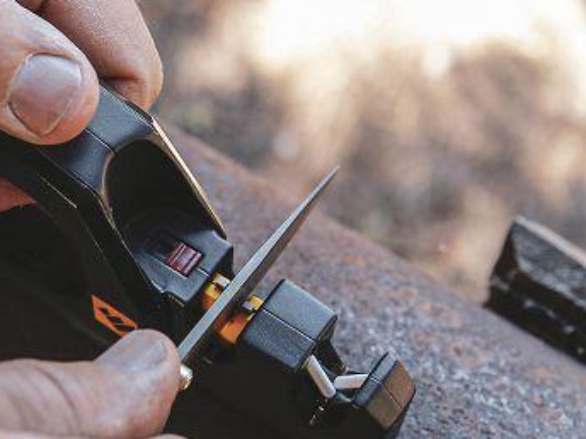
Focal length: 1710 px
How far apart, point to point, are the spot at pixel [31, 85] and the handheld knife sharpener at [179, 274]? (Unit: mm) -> 61 mm
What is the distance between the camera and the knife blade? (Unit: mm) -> 428 mm
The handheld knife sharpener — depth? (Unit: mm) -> 435 mm
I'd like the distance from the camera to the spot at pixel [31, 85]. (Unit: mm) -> 424 mm
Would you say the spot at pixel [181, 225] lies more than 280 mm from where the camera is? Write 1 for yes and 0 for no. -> 1
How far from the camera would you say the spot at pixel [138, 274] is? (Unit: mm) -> 433 mm
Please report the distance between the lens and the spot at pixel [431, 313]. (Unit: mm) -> 482 mm
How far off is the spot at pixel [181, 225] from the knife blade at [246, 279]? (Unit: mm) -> 26 mm
